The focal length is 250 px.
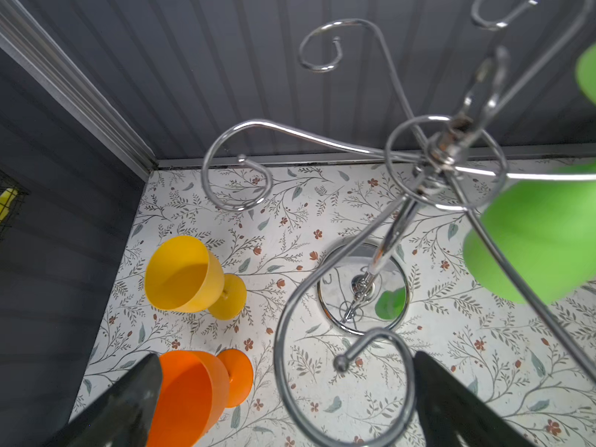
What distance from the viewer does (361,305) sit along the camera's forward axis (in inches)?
15.71

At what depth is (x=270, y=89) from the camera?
43.2 cm

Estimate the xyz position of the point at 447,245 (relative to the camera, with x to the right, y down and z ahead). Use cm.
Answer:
(25.0, 3.5, 43.7)

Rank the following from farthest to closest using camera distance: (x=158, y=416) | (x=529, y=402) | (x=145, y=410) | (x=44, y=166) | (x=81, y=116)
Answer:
(x=81, y=116)
(x=44, y=166)
(x=529, y=402)
(x=158, y=416)
(x=145, y=410)

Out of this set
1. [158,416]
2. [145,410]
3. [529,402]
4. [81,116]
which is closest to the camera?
[145,410]

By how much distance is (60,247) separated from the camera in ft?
1.350

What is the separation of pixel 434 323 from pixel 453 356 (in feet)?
0.148

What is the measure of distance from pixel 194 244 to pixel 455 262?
406mm

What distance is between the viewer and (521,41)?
1.160 feet

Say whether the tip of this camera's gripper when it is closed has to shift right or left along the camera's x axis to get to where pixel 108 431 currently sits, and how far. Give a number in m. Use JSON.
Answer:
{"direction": "left", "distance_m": 0.045}

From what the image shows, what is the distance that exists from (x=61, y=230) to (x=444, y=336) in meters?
0.646

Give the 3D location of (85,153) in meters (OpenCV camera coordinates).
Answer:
(-0.408, -0.125, 0.459)

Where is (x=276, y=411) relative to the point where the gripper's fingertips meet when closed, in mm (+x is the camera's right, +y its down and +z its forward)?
(-27, 207, 273)

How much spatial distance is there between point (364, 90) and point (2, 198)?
0.479 metres

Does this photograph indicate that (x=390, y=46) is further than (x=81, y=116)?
No

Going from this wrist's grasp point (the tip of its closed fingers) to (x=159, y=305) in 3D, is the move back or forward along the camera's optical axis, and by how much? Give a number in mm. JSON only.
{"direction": "forward", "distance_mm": 185}

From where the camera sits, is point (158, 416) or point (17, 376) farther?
point (17, 376)

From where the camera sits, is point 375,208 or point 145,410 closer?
point 145,410

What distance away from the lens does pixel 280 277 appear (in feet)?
1.458

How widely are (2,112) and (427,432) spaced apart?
0.567 metres

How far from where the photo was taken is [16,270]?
349 mm

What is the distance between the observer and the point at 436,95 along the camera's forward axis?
431 millimetres

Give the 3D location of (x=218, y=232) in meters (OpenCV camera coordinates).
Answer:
(-0.159, 0.017, 0.490)

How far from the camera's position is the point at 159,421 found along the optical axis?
0.829ft

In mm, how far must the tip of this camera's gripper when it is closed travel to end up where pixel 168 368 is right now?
242

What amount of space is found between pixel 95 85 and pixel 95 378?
480mm

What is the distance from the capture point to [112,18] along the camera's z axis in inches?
13.42
